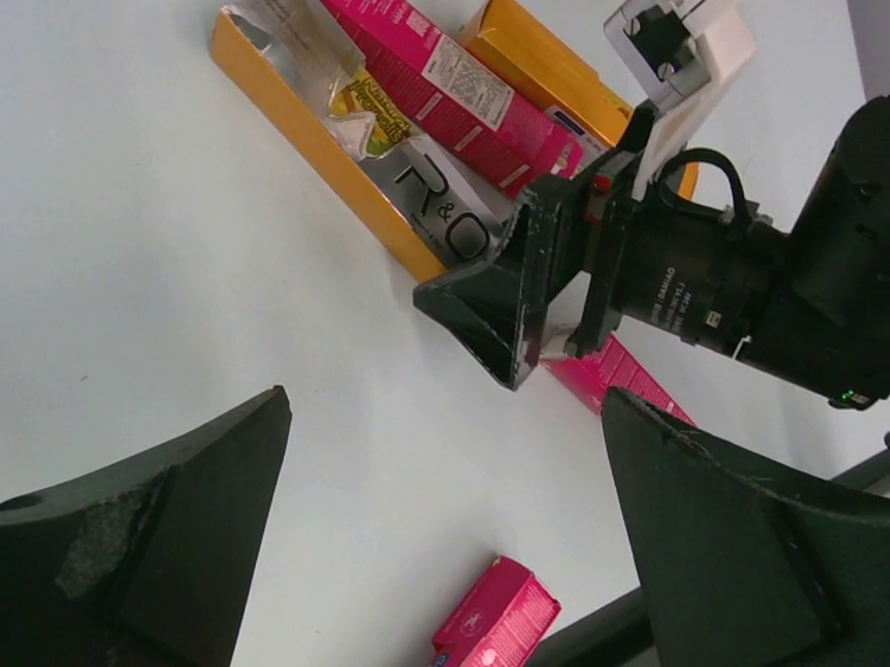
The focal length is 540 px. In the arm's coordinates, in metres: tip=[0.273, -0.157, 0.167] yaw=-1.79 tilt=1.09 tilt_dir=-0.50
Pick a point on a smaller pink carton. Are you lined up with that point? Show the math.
Smaller pink carton: at (495, 628)
Going straight down, the gripper lands at: (309, 408)
Gap right in the image ≈ 0.094 m
Gap up in the image ≈ -0.118 m
Image right, in the arm's axes = (cos(yaw), sin(yaw)) = (cos(-1.79), sin(-1.79)) = (-0.217, -0.976)
Image up, in the arm's axes = (-sin(yaw), cos(yaw)) = (0.976, -0.217)
Move = gap right × image right + gap up × image up = 0.094 × (-0.217, -0.976) + (-0.118) × (0.976, -0.217) = (-0.136, -0.066) m
Goal = tip + move = (0.273, -0.157) + (-0.136, -0.066) = (0.137, -0.223) m
Length of the move = √((-0.136)² + (-0.066)²) = 0.151 m
Lined up (within 0.02 m)? 0.151 ≥ 0.02, so no
